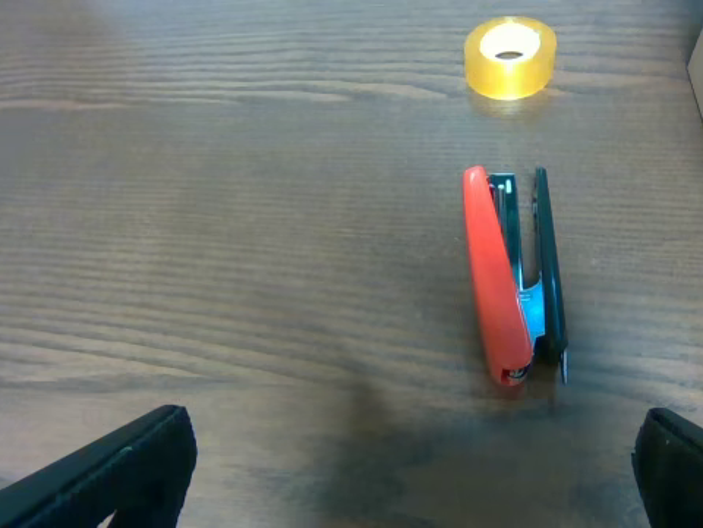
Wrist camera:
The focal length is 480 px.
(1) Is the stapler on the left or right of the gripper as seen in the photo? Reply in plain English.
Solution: Should be right.
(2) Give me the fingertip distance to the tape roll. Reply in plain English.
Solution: 251 millimeters away.
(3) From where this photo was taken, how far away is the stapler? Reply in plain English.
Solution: Looks like 181 millimeters.
